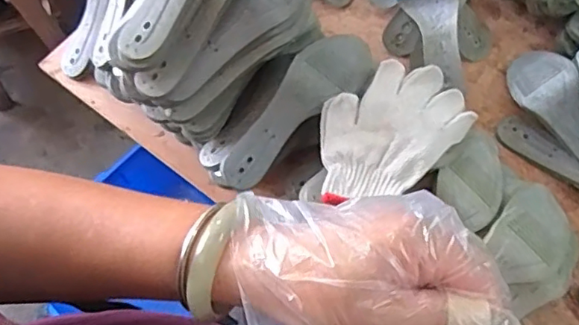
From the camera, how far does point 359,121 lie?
650 mm

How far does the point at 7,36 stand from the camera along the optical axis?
1.610 meters

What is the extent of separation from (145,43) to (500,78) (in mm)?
508

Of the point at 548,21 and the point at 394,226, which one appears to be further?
the point at 548,21

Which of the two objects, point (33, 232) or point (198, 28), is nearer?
point (33, 232)

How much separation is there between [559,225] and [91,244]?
52.7 cm

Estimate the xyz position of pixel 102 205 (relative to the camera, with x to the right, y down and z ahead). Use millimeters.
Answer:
(-104, 24, 315)

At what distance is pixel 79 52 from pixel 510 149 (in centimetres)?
62.8

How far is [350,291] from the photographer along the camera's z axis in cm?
25.5

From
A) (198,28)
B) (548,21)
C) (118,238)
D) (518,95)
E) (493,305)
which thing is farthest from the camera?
(548,21)

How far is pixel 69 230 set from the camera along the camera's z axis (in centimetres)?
30.7

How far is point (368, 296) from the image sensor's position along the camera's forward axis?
0.834 feet

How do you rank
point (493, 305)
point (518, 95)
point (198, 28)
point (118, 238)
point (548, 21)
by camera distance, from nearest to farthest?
point (493, 305)
point (118, 238)
point (198, 28)
point (518, 95)
point (548, 21)

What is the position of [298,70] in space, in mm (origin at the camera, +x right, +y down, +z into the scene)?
(10, -108, 663)

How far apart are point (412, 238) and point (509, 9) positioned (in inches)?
28.05

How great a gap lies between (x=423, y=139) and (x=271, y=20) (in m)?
0.219

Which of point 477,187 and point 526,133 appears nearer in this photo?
point 477,187

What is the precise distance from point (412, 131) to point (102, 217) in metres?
0.403

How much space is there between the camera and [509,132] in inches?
30.26

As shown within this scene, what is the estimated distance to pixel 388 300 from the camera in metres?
0.254

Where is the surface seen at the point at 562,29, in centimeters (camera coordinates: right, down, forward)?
(38.5, -18.7, 79.2)

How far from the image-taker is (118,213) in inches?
12.23

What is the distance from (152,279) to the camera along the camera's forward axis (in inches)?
11.76
